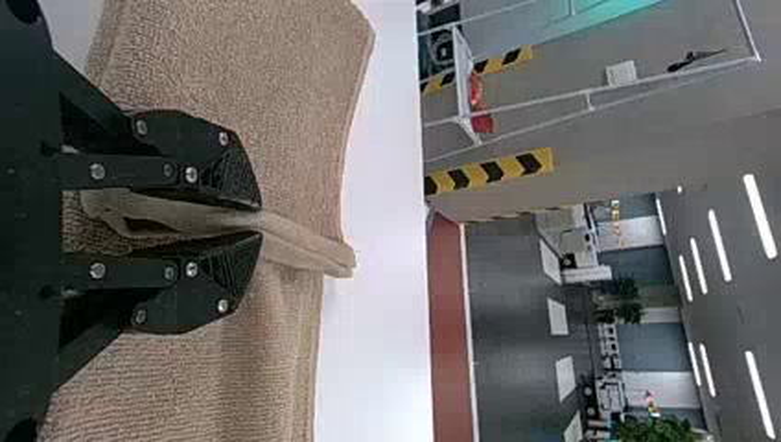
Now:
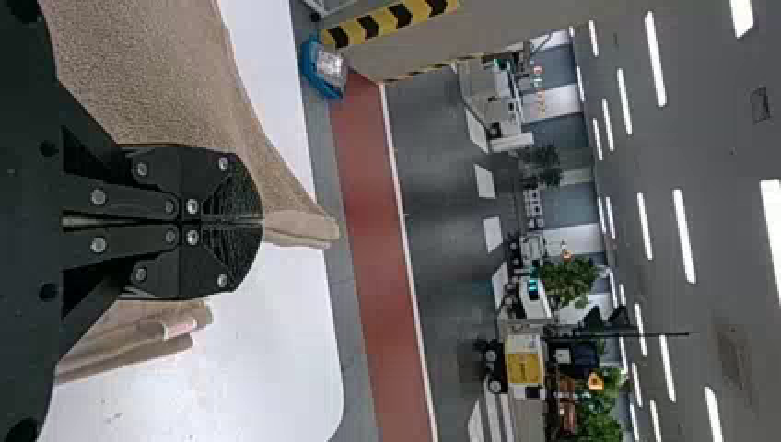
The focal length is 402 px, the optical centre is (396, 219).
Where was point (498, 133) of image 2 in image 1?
[572, 263]
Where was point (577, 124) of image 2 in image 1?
[658, 257]
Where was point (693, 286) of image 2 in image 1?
out of view
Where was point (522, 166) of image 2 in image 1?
[596, 297]
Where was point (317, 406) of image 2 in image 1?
out of view
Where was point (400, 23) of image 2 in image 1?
[491, 178]
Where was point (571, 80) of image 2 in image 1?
[651, 212]
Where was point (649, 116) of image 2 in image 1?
[754, 267]
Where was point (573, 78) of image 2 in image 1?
[653, 210]
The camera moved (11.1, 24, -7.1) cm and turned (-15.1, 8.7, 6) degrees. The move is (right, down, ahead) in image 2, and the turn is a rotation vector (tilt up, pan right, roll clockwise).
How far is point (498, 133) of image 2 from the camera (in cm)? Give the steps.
Match in image 1: (572, 263)
Lens distortion: small
Without the rotation = (572, 263) rotated by (15.1, -8.7, -6) degrees = (503, 142)
Parallax in y = 142 − 133 = 9 px, too small to triangulate
Depth by eye ≈ 901.8 cm
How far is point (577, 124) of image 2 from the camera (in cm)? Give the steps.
Match in image 1: (658, 257)
Lens distortion: small
Without the rotation = (658, 257) rotated by (15.1, -8.7, -6) degrees = (579, 128)
Parallax in y = 128 − 124 = 4 px, too small to triangulate
Depth by eye ≈ 1307.5 cm
